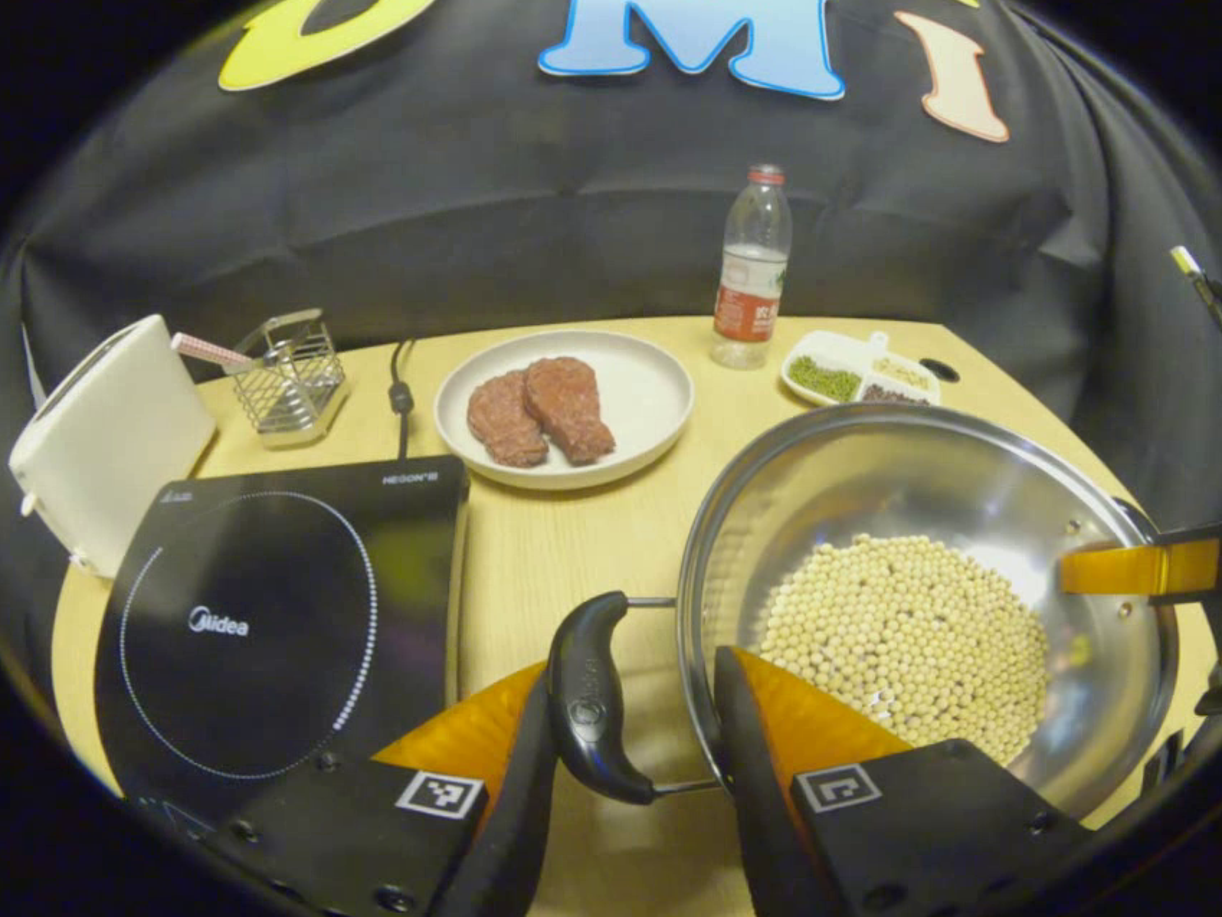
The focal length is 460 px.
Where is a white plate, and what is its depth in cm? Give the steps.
Location: (645, 379)
Opposite edges: (433, 409), (693, 409)
Span in the image = 693 - 433 = 260 px
Real span: about 21.9 cm
Depth = focal length * real span / span in the image = 460 * 21.9 / 260 = 38.7 cm
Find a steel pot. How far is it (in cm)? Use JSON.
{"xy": [920, 481], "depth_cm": 24.2}
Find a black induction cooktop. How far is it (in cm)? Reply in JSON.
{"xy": [272, 625], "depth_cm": 16.8}
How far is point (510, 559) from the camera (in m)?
0.277
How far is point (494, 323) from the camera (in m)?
0.532
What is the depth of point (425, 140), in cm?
34.2
